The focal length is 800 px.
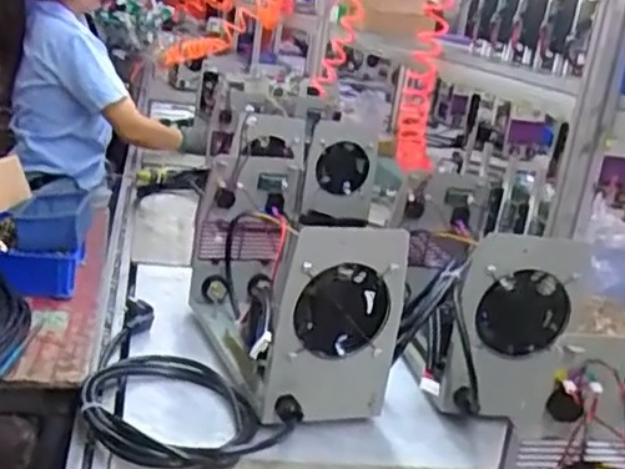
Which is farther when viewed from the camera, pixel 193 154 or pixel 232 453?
pixel 193 154

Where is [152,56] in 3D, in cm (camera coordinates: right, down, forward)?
(-49.2, -54.8, 243.1)

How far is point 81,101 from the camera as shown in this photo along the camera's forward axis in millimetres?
2061

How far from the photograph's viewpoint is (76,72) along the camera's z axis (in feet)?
6.652

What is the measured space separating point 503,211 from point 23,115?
4.297 feet

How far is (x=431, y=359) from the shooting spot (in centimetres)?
108.0

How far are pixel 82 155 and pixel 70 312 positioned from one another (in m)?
1.226

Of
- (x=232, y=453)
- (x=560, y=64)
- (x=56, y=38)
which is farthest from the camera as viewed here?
(x=56, y=38)

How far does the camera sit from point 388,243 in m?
0.859

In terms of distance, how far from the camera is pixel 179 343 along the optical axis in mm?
1076

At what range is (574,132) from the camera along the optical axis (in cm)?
122.4

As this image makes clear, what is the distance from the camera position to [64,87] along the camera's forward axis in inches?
81.20

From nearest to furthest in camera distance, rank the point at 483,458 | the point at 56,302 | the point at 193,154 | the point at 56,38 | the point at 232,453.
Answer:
1. the point at 232,453
2. the point at 483,458
3. the point at 56,302
4. the point at 56,38
5. the point at 193,154

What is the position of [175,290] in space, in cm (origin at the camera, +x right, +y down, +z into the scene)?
(-22.3, 9.0, 128.1)

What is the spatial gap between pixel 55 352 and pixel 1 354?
2.43 inches

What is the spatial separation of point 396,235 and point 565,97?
580 mm

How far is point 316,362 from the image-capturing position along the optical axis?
87.3 centimetres

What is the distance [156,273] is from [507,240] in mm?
635

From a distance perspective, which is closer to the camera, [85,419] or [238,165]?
[85,419]

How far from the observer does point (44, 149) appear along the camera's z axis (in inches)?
84.93

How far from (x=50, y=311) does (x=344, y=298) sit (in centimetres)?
42.8

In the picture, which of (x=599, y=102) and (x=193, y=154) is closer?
(x=599, y=102)

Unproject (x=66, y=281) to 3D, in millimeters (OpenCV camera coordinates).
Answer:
(-343, 65, 1095)
